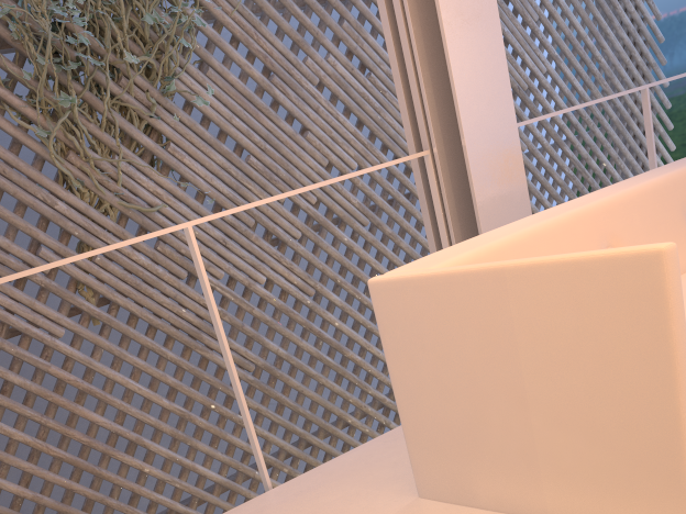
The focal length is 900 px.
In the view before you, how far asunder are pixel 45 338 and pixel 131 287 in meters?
0.44

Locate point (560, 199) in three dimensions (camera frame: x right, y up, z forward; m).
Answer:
(1.08, 0.26, 4.85)

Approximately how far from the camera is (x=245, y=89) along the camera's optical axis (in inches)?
140

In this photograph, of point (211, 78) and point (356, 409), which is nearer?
point (211, 78)

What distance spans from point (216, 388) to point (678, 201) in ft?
6.71

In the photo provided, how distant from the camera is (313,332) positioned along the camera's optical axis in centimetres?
365

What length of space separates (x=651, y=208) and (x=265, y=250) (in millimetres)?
2107

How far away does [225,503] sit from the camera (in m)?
3.25

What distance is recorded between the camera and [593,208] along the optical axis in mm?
1516

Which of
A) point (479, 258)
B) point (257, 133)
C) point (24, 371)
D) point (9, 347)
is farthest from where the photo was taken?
point (24, 371)

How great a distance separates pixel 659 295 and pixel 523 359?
215 millimetres

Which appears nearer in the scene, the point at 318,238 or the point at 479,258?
the point at 479,258

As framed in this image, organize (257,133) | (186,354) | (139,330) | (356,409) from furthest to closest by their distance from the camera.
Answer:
(139,330) > (356,409) > (257,133) > (186,354)

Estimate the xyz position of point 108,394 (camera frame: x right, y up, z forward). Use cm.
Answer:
(-78, -44, 300)

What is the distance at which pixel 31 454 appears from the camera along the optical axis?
2.85m

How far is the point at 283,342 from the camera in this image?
361 centimetres

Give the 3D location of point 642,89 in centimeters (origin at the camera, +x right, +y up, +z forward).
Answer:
(71, 37, 239)

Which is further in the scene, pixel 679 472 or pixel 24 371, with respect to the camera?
pixel 24 371

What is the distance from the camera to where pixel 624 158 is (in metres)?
5.41

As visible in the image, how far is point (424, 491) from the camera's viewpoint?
1.39m

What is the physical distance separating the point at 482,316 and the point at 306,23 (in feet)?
9.03

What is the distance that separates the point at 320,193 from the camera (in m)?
3.74

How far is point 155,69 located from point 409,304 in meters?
2.17
